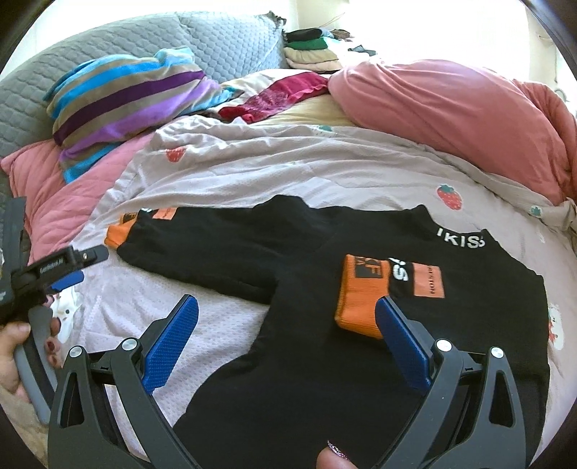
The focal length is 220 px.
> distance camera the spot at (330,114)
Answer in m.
Around 0.60 metres
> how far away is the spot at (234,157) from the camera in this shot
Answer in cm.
Around 43 centimetres
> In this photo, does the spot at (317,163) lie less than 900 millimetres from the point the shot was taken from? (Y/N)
Y
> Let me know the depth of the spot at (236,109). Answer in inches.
Around 24 inches
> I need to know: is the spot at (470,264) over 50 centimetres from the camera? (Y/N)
N
